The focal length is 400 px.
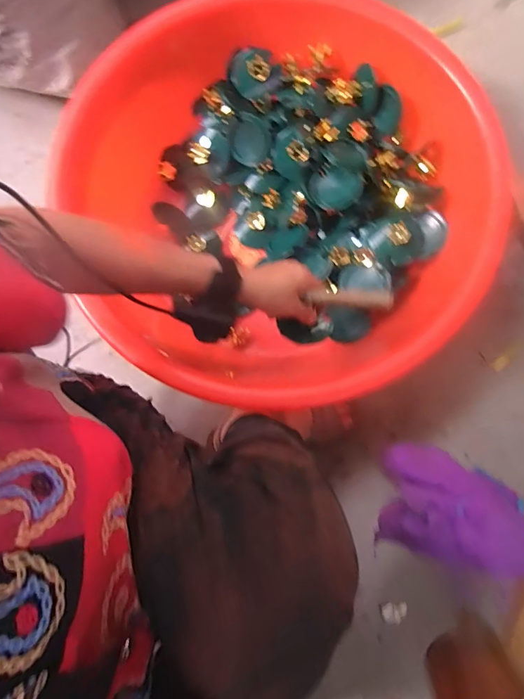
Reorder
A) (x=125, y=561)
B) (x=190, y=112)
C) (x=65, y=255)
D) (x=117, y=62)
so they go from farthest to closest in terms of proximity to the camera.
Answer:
(x=190, y=112), (x=117, y=62), (x=65, y=255), (x=125, y=561)

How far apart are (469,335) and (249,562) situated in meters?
0.556

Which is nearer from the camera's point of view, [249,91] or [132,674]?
[132,674]

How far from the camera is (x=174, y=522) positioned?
0.264 meters

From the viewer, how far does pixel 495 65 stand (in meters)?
0.674

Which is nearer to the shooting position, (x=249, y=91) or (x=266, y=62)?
(x=266, y=62)

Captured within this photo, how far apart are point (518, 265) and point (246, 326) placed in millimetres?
469

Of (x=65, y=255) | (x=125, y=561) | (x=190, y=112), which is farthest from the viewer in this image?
(x=190, y=112)

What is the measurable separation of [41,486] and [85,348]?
1.599 ft

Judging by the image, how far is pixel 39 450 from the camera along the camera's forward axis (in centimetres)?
24.3

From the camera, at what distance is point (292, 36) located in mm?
552

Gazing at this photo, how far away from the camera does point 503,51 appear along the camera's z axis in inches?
25.93

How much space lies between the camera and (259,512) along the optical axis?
0.253 meters

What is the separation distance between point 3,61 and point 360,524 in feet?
2.939

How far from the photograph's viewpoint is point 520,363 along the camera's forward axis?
0.626m

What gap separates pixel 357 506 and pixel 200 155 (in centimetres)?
58.6

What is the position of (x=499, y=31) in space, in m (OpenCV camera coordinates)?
(0.440, -0.592, 0.655)

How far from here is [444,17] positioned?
681 mm

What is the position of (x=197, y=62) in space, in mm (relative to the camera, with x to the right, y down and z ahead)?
(-98, -448, 567)

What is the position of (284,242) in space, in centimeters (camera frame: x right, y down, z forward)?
(3.9, -18.5, 64.4)

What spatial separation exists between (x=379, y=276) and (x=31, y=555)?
523mm

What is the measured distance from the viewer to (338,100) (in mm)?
562

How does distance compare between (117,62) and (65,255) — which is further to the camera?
(117,62)
